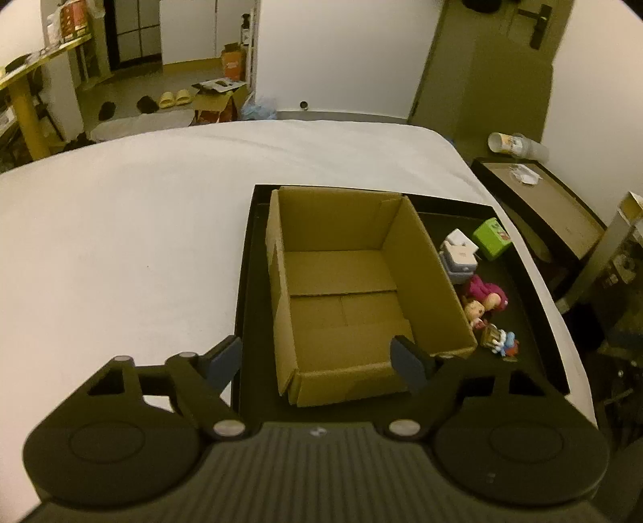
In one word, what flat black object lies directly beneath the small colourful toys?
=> Tray
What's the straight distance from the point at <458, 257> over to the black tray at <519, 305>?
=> roughly 14.8 cm
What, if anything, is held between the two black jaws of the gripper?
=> Nothing is held
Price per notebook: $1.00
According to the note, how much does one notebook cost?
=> $1.00 per notebook
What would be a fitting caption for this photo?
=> An empty cardboard box sits beside a few small toys on a white-covered surface as a gripper reaches in.
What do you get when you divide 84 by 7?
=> Dividing 84 by 7 gives 12.
